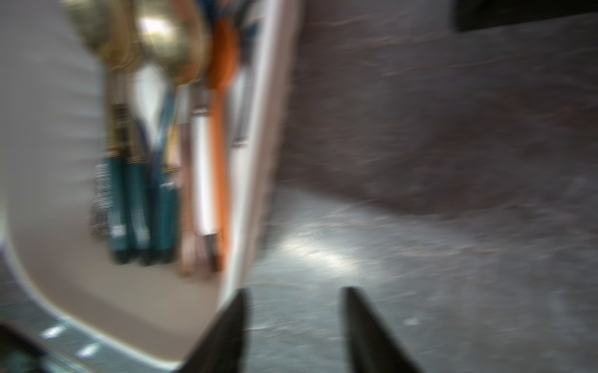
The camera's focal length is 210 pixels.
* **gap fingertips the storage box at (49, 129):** 20 cm.
